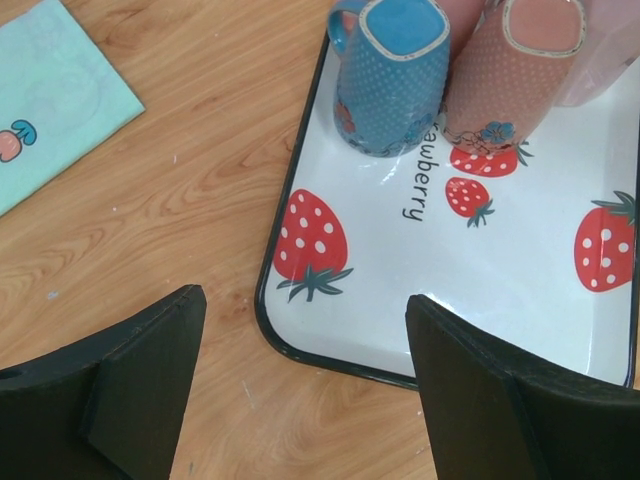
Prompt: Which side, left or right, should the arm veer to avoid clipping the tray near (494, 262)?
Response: left

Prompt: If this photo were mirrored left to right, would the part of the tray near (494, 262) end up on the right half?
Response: no

